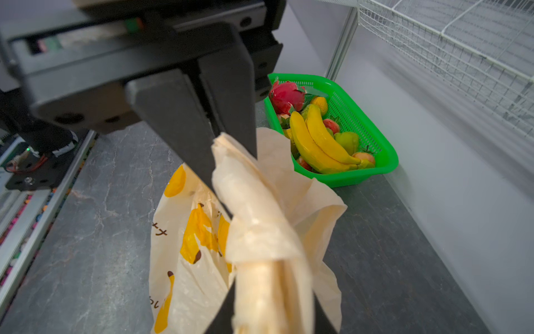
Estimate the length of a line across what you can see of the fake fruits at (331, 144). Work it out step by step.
Actual size ≈ 14.5 cm
Opposite edges: (307, 113), (348, 166)
Apparent size = √((348 - 307)² + (166 - 113)²) = 67 px
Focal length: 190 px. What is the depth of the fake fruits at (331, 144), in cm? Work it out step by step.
Distance = focal length × actual size / apparent size = 190 × 14.5 / 67 = 41.1 cm
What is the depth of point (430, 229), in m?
0.430
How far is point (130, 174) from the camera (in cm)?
38.9
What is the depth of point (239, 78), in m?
0.075
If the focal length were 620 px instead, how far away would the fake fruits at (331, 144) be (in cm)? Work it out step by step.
Distance = focal length × actual size / apparent size = 620 × 14.5 / 67 = 134.2 cm
